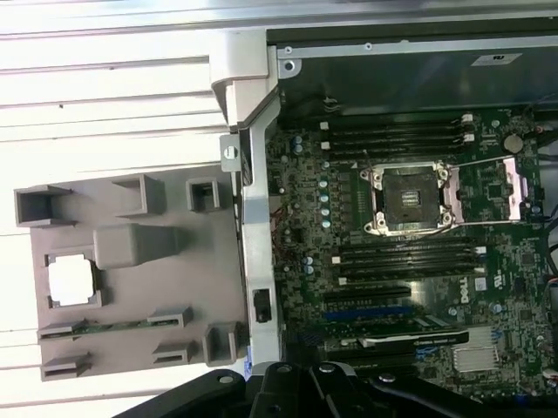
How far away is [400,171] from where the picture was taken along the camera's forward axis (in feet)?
1.184

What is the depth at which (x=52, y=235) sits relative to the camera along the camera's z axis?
0.362 meters

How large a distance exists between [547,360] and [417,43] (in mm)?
357

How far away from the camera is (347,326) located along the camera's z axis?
31.5 cm

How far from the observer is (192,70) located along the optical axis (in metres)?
0.381

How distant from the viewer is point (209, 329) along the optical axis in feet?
1.139

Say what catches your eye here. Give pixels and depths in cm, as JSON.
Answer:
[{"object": "cpu", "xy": [71, 281], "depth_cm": 34.7}]

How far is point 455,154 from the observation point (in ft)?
1.197

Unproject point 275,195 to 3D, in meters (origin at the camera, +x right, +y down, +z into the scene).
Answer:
(-0.002, -0.018, 0.334)

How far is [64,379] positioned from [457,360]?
0.395 metres

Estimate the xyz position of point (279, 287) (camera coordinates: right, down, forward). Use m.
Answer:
(0.002, 0.076, 0.356)

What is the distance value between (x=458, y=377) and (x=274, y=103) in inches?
13.20

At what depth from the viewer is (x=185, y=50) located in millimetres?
382

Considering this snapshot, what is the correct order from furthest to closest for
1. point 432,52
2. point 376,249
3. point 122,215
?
point 376,249 > point 122,215 > point 432,52

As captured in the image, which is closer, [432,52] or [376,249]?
[432,52]

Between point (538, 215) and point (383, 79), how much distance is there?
24.0cm

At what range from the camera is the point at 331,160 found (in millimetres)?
361
